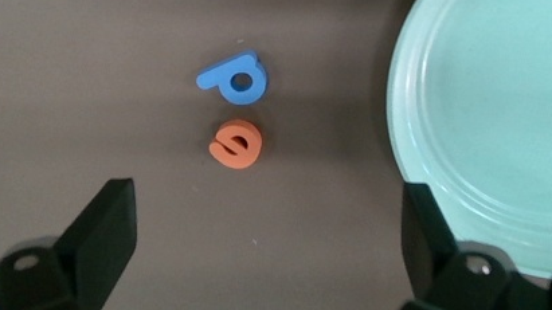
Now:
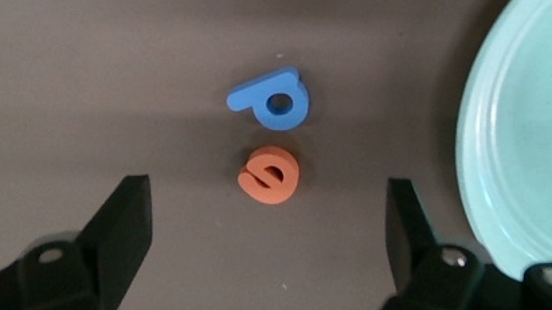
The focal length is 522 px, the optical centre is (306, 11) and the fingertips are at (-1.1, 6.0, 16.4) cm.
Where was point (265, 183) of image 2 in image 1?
[232, 151]
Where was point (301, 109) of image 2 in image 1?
[260, 86]
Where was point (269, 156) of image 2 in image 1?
[235, 127]
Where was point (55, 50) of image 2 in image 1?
[48, 44]
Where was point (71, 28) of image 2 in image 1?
[61, 25]
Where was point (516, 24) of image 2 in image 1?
[436, 7]
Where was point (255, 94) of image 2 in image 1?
[221, 74]
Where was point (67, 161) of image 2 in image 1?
[61, 143]
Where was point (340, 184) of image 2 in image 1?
[297, 149]
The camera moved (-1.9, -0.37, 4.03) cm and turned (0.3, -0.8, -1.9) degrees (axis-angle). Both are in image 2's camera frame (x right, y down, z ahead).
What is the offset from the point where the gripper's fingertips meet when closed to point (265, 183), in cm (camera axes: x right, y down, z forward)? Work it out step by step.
Same point in image 1: (232, 151)
Lens distortion: small
Corrected for the turn = (232, 151) rotated by (-0.3, 0.8, 1.9) degrees = (235, 151)
Parallax in y = 151 - 183 = -32 px
Pixels from centre = 151 - 11 = 140 px
Depth = (focal length * move down - pixels from centre * move ahead) / parallax = (522 * (-0.37) - 140 * 4.03) / (-32) = (-193.14 - 564.2) / (-32) = -757.34 / (-32) = 23.7 cm
Right of the camera = (x - centre x) * depth / focal length = (265 - 306) * 23.7 / 522 = -1.9 cm
Down from the camera = (y - centre y) * depth / focal length = (183 - 11) * 23.7 / 522 = 7.8 cm
Offset = (right, down, depth) - fingertips = (-1.9, 7.8, 23.7) - (-1.1, 6.0, 16.4) = (-0.8, 1.8, 7.3) cm
Is that point where the fingertips would close? no
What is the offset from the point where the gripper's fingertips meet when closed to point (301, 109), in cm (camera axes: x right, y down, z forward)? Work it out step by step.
Same point in image 1: (260, 86)
Lens distortion: small
Corrected for the turn = (260, 86) rotated by (-0.3, 0.8, 1.9) degrees = (265, 87)
Parallax in x = 265 - 301 = -36 px
Pixels from centre = 265 - 306 = -41 px
Depth = (focal length * move right - pixels from centre * move ahead) / parallax = (522 * (-1.9) - (-41) * 4.03) / (-36) = (-991.8 - (-165.23)) / (-36) = -826.57 / (-36) = 23.0 cm
Right of the camera = (x - centre x) * depth / focal length = (301 - 306) * 23.0 / 522 = -0.2 cm
Down from the camera = (y - centre y) * depth / focal length = (109 - 11) * 23.0 / 522 = 4.3 cm
Offset = (right, down, depth) - fingertips = (-0.2, 4.3, 23.0) - (-1.1, 6.0, 16.4) = (0.9, -1.7, 6.6) cm
Is that point where the fingertips would close? no
